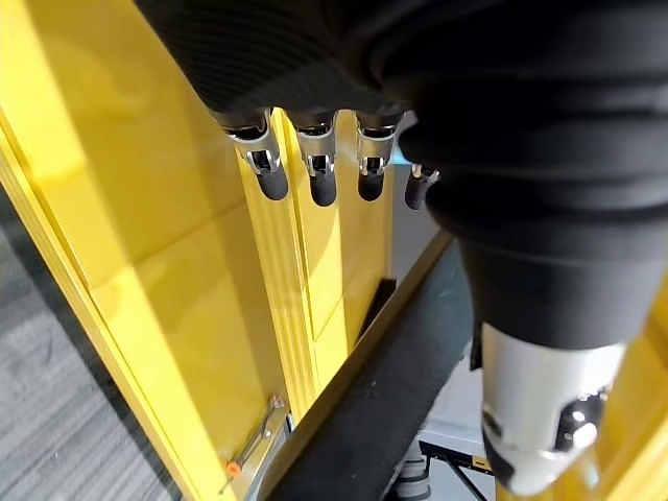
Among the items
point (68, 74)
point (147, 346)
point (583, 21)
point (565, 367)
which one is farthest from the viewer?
point (147, 346)

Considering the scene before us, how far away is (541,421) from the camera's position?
0.068 meters

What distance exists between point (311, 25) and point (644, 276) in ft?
0.234

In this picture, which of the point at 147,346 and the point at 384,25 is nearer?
the point at 384,25

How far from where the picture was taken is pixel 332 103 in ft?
0.288

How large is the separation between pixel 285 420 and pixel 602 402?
34.89 inches

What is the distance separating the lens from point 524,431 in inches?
2.80

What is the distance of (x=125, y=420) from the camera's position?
0.641 meters

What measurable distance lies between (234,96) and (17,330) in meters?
0.604

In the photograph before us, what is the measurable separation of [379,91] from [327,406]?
0.346 feet

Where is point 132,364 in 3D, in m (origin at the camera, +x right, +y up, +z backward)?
(-0.319, -0.146, -0.500)

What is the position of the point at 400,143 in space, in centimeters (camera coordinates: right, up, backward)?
(1.3, 2.7, -6.9)

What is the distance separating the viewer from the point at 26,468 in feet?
1.618

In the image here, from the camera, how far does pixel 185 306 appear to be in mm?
570

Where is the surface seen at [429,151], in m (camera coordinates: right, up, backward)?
(0.017, 0.022, -0.061)

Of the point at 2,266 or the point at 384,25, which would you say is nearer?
the point at 384,25

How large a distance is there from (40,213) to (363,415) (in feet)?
1.497

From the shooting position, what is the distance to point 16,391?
1.571ft

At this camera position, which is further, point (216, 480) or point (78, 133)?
point (216, 480)

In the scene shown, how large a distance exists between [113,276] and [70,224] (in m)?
0.085

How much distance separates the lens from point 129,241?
0.475 m

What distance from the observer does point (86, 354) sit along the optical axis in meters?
0.566

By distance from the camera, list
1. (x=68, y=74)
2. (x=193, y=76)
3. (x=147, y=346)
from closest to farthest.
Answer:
(x=193, y=76)
(x=68, y=74)
(x=147, y=346)
